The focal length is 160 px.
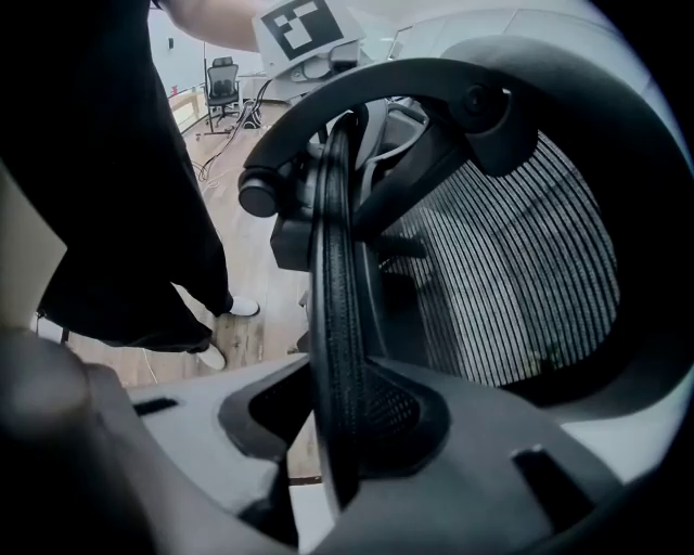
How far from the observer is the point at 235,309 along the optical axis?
0.84 m

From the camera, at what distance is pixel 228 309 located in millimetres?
811

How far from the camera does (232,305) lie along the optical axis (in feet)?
2.75
